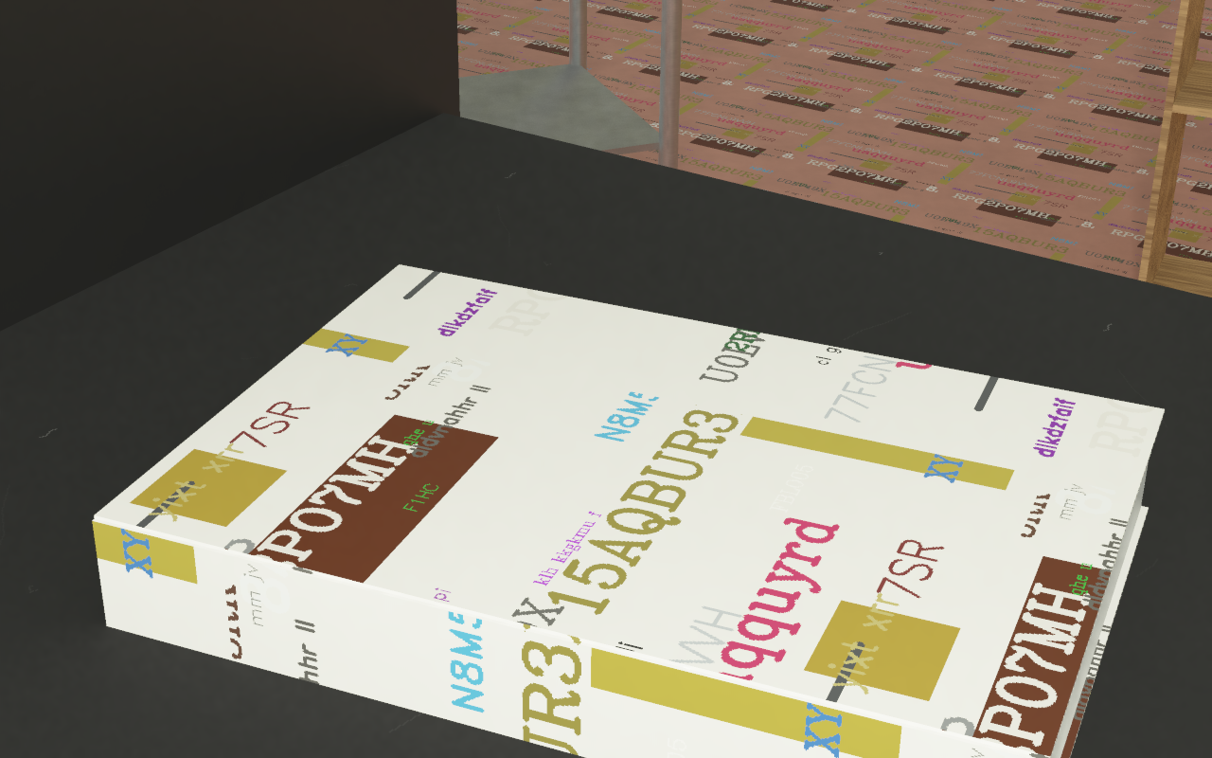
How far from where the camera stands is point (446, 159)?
79.4 centimetres

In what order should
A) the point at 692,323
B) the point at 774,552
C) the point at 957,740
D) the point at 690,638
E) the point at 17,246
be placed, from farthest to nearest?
the point at 17,246 → the point at 692,323 → the point at 774,552 → the point at 690,638 → the point at 957,740

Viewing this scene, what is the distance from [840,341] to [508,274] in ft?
0.41

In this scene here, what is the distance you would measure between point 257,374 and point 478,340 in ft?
0.30

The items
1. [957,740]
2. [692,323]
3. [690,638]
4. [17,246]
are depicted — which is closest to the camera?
[957,740]

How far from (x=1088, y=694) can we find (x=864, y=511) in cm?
7.1

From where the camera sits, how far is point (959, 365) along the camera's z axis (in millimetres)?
639

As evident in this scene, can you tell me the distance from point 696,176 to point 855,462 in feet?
0.94

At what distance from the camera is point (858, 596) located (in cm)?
46.2

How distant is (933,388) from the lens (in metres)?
0.55

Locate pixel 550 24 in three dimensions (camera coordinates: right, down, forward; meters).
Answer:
(-0.097, -0.620, 3.388)

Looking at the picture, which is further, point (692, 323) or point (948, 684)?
point (692, 323)

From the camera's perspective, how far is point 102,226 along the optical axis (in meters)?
0.68

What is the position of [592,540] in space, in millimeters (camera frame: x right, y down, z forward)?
(-3, 40, 482)

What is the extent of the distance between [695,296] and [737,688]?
26.8cm

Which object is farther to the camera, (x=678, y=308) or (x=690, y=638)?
(x=678, y=308)

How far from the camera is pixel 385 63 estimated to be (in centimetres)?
79.8

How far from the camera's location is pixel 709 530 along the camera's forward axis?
48.7 centimetres

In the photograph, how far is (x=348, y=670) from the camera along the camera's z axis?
1.569ft

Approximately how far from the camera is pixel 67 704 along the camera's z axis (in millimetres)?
477

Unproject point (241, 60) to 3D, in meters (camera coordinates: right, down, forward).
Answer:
(-0.136, -0.119, 0.723)

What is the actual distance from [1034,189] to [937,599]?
2.37 meters

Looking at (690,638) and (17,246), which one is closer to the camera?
(690,638)
